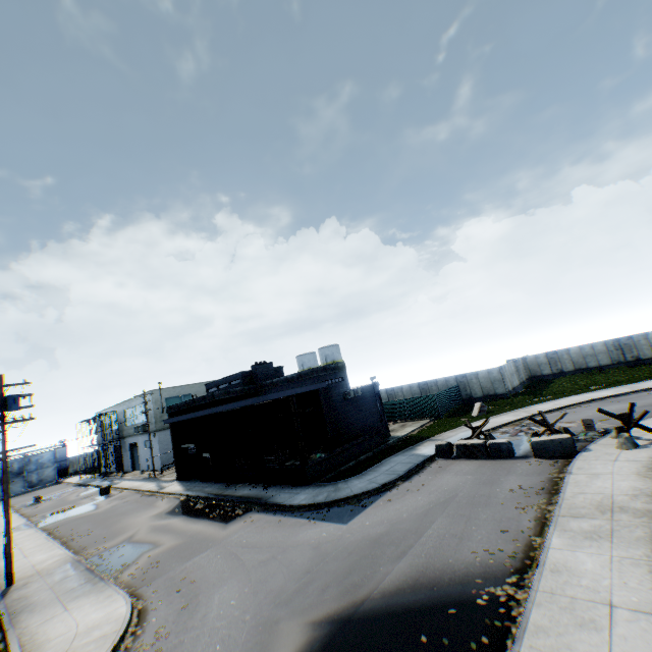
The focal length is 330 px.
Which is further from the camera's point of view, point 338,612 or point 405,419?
point 405,419

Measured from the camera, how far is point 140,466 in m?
45.4

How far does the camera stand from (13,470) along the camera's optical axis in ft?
180

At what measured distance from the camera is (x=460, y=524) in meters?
11.7

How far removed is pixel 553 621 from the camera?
261 inches

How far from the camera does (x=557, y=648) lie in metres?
6.07

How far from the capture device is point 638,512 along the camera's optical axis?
378 inches

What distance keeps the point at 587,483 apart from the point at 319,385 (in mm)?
15311

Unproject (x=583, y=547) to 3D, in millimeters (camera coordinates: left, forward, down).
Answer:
(-6830, 8656, 5884)

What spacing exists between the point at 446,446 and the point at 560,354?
31738 millimetres

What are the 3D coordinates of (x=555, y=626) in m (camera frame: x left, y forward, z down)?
(-4.61, 6.54, 6.02)

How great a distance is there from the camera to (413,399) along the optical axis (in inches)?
1374

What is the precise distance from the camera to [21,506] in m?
39.2

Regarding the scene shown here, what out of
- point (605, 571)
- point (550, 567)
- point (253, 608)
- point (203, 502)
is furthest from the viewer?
point (203, 502)

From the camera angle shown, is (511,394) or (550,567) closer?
(550,567)

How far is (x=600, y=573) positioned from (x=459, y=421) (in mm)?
21695

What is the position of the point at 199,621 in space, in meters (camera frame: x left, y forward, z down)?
(3.74, 9.61, 8.72)

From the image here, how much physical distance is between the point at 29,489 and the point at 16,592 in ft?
190

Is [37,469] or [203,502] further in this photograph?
[37,469]

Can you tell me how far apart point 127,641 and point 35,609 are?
608cm

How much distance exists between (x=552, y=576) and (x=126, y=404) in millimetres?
52370

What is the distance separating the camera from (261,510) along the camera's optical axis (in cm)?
1802

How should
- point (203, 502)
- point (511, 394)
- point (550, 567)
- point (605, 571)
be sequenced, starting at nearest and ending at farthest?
point (605, 571) < point (550, 567) < point (203, 502) < point (511, 394)
